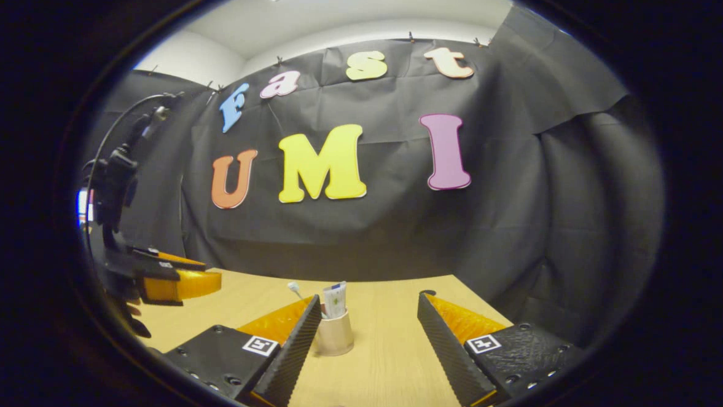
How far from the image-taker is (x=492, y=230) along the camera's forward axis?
0.58 meters

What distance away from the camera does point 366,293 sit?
0.58 meters

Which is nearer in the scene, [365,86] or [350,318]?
[350,318]

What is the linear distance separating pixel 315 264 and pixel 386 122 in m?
0.67

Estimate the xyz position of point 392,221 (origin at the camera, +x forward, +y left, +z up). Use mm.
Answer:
(655, -103, -67)

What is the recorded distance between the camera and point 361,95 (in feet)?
2.39

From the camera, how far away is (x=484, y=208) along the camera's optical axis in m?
0.58

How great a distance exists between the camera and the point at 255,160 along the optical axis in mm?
807

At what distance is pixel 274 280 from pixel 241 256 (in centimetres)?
23.6

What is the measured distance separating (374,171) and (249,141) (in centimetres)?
66.9

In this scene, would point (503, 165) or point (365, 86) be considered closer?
point (503, 165)

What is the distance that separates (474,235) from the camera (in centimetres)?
60.3

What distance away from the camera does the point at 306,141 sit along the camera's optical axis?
74.7cm

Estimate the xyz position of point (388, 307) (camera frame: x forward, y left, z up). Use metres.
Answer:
(0.467, -0.071, -0.322)

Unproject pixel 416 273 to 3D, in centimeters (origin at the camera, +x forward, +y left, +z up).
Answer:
(66.6, -20.2, -29.1)

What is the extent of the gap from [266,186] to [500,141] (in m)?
0.95

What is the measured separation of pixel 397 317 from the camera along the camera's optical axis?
1.344ft

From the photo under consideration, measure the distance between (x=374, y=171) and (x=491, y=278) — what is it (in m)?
0.63

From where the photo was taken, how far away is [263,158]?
79.6 centimetres

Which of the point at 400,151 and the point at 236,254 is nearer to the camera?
the point at 400,151

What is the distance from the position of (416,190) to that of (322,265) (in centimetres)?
46.6
